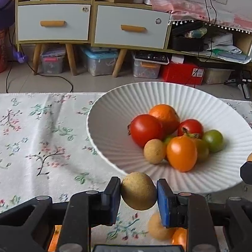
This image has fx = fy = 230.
1. Width across the round tan-brown fruit at <138, 191>, please. In millimeters, please. No need to be exact. Digits only.
22
2. Tell me which of the white ribbed bowl at <236, 133> and the round tan-brown fruit at <138, 191> is more distant from the lens.
white ribbed bowl
